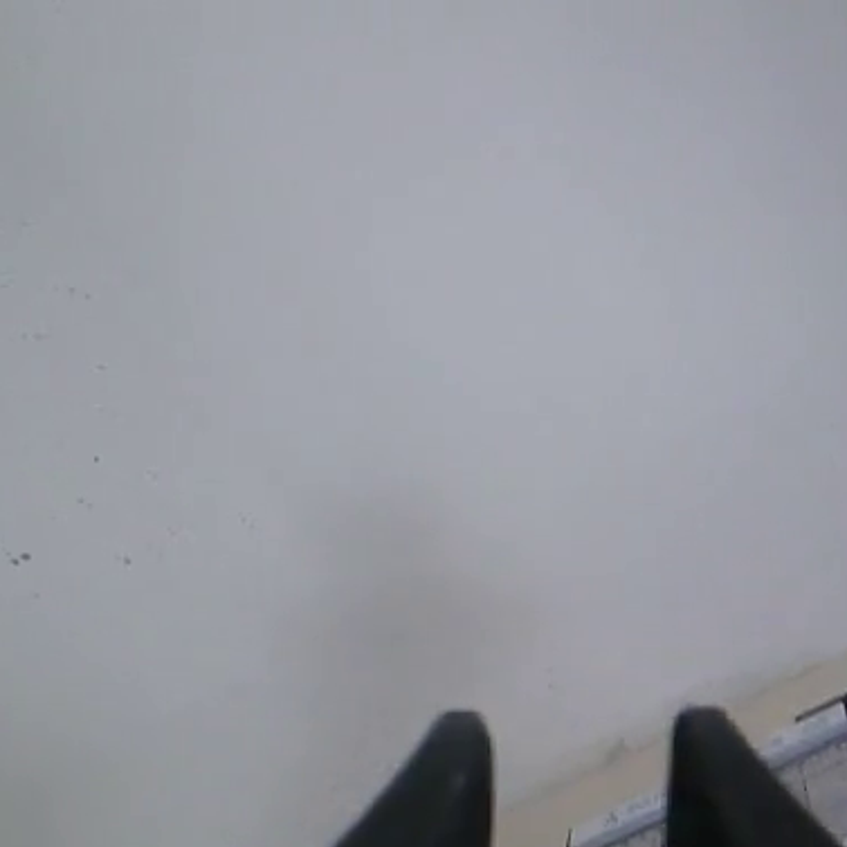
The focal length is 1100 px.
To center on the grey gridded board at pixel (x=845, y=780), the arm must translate right.
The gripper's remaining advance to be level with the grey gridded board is 33.4 centimetres.
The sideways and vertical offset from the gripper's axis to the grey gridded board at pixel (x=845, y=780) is 12.5 centimetres to the right and 23.4 centimetres down.
